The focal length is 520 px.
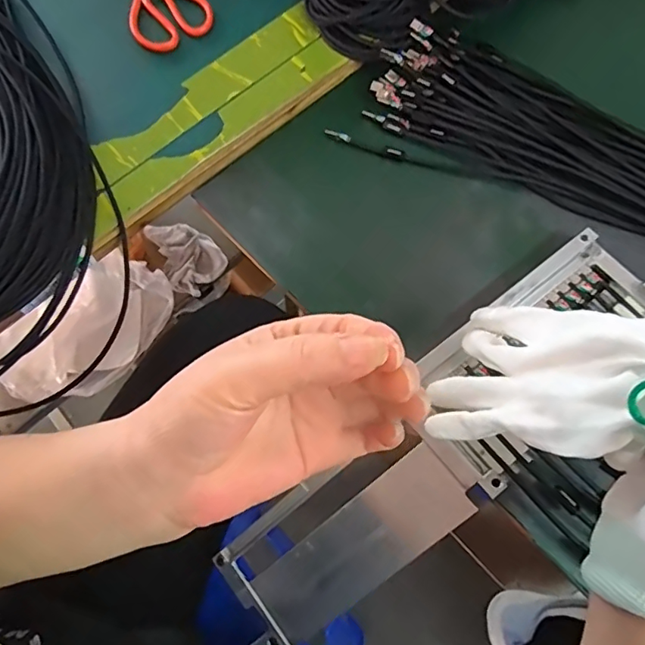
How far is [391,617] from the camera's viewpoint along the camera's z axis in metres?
1.028

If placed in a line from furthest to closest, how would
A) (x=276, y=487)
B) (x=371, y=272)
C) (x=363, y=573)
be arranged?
(x=371, y=272) > (x=363, y=573) > (x=276, y=487)

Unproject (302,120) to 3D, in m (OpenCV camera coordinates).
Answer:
(-0.019, -0.182, 0.473)

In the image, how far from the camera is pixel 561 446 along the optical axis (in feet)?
0.886

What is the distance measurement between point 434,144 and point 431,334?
175mm

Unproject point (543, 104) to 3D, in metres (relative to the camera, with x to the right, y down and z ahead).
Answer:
(0.194, -0.193, 0.482)

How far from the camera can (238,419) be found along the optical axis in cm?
19.6

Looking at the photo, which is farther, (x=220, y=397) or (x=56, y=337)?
(x=56, y=337)

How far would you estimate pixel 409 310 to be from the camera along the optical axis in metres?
0.413

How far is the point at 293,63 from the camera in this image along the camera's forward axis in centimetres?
47.7

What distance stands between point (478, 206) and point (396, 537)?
27.1cm

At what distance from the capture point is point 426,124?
469 mm

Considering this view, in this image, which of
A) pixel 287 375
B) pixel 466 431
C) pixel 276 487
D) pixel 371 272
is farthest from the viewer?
pixel 371 272

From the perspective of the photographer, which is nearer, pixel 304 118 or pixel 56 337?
pixel 304 118

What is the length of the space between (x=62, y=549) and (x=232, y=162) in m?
0.334

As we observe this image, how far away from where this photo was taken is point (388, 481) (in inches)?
14.41

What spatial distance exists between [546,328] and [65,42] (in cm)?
50.9

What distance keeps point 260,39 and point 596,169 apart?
12.54 inches

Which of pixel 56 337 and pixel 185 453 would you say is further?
pixel 56 337

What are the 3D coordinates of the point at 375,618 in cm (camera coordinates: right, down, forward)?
(10.6, 60.1, 104.3)

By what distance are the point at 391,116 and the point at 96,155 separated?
25.9cm

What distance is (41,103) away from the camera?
0.430 meters

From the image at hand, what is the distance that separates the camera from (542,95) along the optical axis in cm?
48.6
